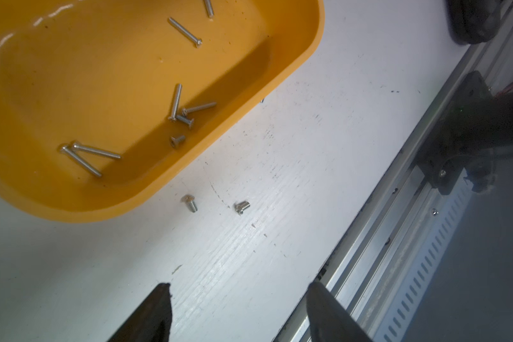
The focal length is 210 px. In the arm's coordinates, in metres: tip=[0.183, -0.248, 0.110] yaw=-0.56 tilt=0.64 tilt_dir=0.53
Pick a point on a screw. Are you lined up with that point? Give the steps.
Screw: at (180, 28)
Spot straight below the gripper: (204, 240)
Error right in the picture: about -0.026 m
Error up in the picture: about 0.179 m
Picture right, in the arm's axes = (cos(yaw), sin(yaw)) = (cos(-0.56), sin(-0.56)) = (0.847, -0.531)
Picture up, in the arm's axes = (-sin(yaw), cos(yaw)) = (0.531, 0.847)
Move = error right * picture right + error up * picture up = -0.026 * (0.847, -0.531) + 0.179 * (0.531, 0.847) = (0.073, 0.165) m
New position = tip + move = (0.183, -0.248) + (0.073, 0.165) = (0.256, -0.083) m
Distance to move = sqrt(0.073^2 + 0.165^2) = 0.180 m
Lined up (within 0.02 m)? 0.180 >= 0.02, so no
